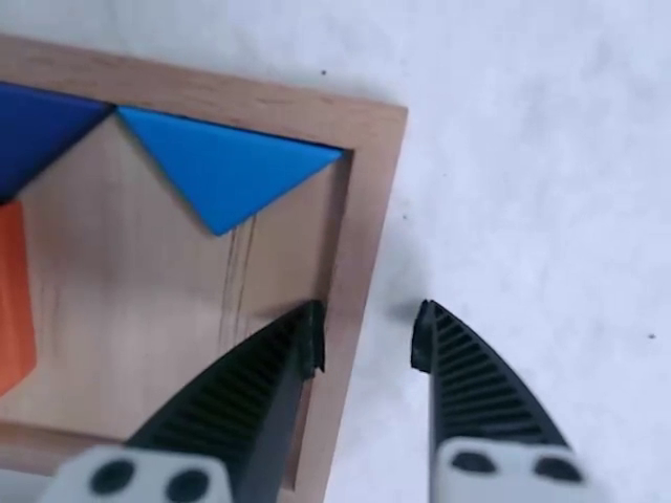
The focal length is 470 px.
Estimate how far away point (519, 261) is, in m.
0.12
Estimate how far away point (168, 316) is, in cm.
12.2
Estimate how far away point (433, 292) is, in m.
0.12
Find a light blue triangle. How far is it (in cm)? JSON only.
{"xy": [229, 172], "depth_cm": 10.3}
